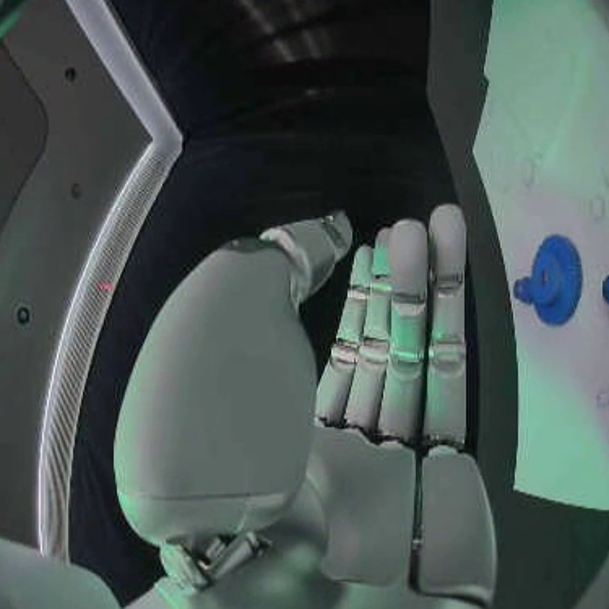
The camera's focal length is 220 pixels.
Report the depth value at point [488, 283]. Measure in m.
0.260 metres.

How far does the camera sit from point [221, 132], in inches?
45.9 inches.

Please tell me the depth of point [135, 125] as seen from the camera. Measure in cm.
101.9 centimetres.

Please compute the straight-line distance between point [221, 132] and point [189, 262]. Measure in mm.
783 millimetres.

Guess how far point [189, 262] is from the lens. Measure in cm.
88.3 centimetres.

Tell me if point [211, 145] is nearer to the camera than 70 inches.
Yes.

